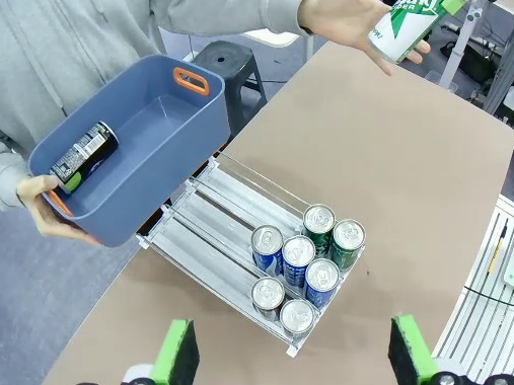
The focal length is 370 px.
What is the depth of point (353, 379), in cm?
60.3
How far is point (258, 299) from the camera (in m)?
0.542
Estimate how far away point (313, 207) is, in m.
0.591
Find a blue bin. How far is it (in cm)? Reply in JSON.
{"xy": [163, 106], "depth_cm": 61.7}
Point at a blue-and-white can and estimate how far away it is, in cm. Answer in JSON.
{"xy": [323, 275], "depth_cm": 54.1}
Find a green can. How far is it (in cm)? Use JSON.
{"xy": [348, 239], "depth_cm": 56.5}
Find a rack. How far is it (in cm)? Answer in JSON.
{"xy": [202, 233], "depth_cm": 71.3}
